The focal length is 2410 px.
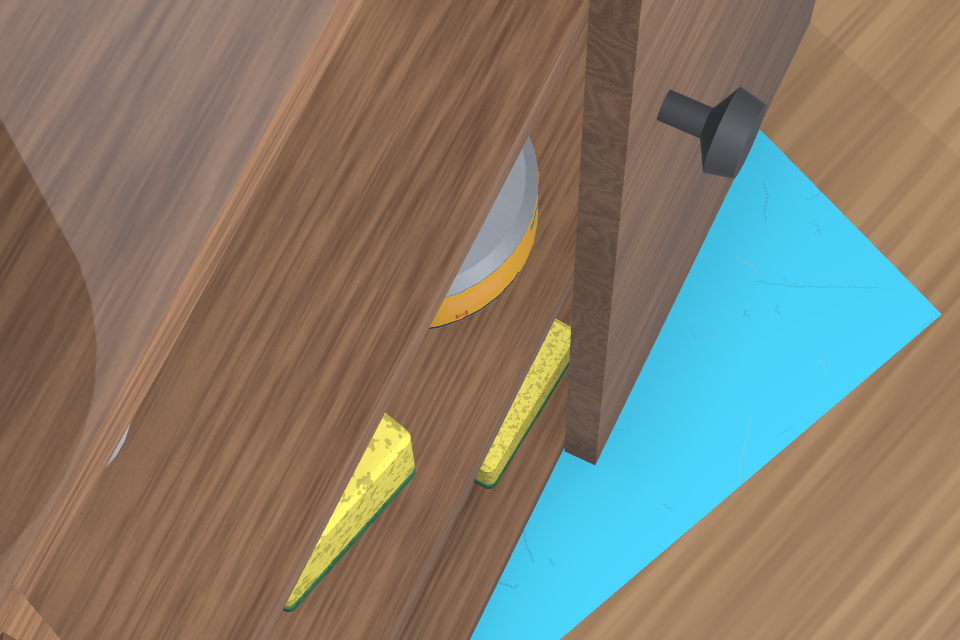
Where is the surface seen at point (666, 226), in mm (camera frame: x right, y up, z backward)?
(67, 33, -861)

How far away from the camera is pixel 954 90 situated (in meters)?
1.043

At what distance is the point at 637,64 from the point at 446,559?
368 millimetres

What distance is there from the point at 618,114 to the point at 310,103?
10.0cm

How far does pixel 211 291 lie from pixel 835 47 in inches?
20.59

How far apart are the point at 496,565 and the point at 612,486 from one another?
0.061 metres

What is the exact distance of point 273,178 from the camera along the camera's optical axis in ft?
1.969

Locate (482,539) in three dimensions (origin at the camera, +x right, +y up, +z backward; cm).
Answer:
(0.1, -8.8, -96.4)

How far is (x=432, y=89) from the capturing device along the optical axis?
0.608 metres

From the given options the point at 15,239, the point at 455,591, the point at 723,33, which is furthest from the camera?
the point at 455,591

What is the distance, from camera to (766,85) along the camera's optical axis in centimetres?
98.7

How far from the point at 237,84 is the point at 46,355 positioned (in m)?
0.055

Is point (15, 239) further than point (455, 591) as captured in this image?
No

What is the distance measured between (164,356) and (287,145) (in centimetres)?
21.5

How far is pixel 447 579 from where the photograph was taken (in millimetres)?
959

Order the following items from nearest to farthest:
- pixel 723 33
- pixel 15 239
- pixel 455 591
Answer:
1. pixel 15 239
2. pixel 723 33
3. pixel 455 591

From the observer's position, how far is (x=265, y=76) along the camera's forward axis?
1.302 ft

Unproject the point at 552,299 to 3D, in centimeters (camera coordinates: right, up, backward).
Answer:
(2.4, 0.7, -79.3)

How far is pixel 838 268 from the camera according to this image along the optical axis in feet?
3.332

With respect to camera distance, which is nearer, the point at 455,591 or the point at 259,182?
the point at 259,182

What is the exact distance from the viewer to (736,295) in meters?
1.012

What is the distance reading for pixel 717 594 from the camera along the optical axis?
38.18 inches
